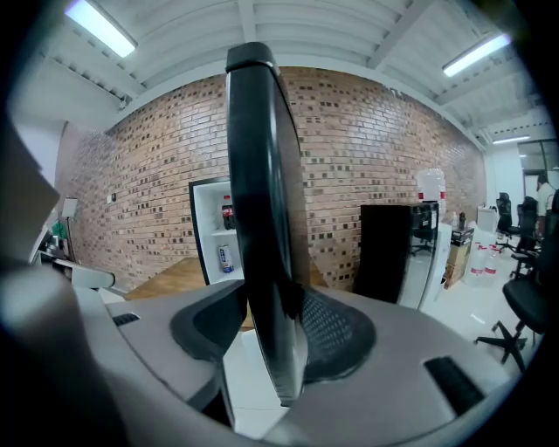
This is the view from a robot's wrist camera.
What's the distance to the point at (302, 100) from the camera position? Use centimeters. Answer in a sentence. From where the picture was taken, the point at (302, 100) is about 92.6 cm away.
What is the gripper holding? The gripper is holding a long, glossy black object between its two dark pads.
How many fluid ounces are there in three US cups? There are 24 US fluid ounces in three US cups.
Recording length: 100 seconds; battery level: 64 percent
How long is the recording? The recording is 100 seconds long.
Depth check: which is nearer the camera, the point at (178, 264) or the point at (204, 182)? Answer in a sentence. In the comparison between the point at (178, 264) and the point at (204, 182), the closer to the camera is the point at (204, 182).
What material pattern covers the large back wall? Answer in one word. Brick
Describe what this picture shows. A wide-angle view of an indoor workspace shows a gripper in front, with shelves, a black cabinet and office chairs further back.
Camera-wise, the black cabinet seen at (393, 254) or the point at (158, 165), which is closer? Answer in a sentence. Of the point at (158, 165) and the black cabinet seen at (393, 254), the one nearer the lens is the black cabinet seen at (393, 254).
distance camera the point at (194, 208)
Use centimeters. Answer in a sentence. From the lens, the point at (194, 208) is about 47.3 cm away.
